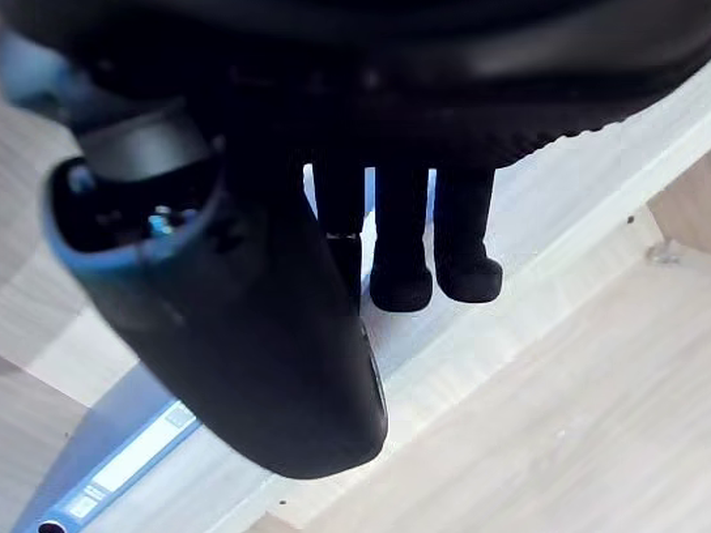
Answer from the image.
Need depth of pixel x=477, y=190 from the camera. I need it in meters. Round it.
0.11m
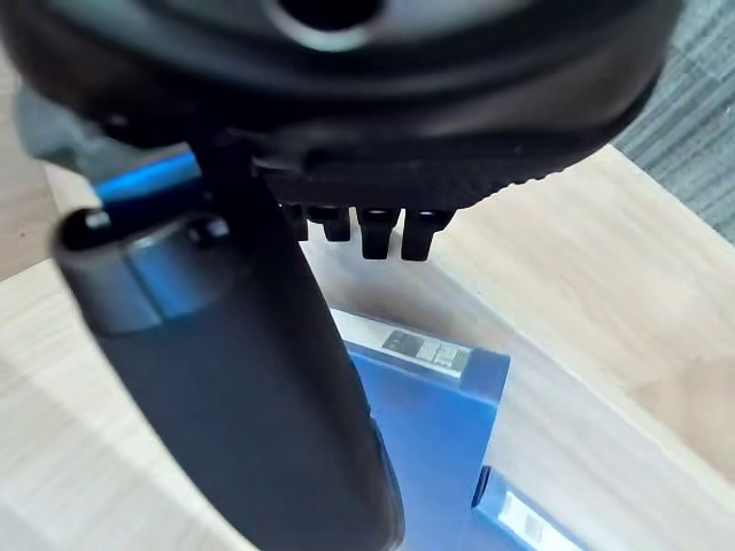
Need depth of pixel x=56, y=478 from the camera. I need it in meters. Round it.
0.33m
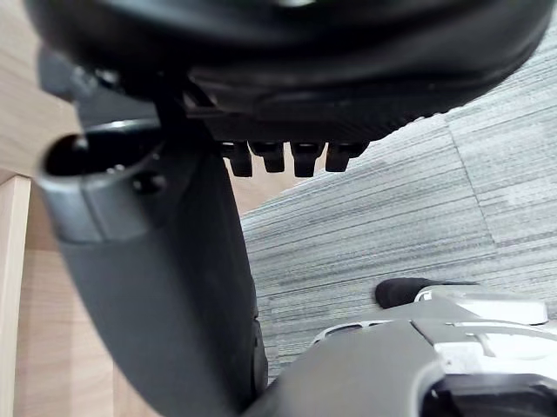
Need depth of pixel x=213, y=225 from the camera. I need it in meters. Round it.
0.06m
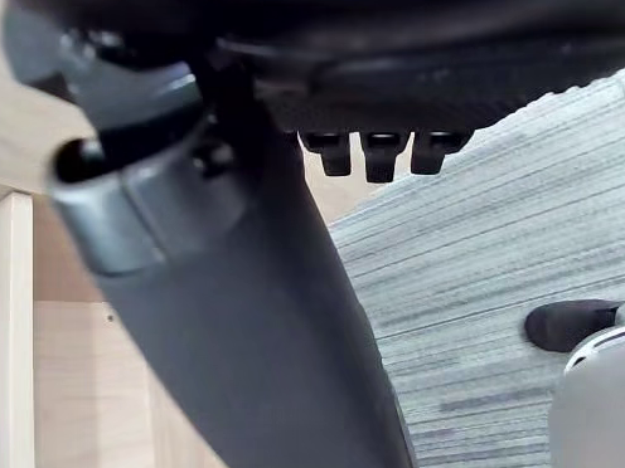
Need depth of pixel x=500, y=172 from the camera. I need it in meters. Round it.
0.59m
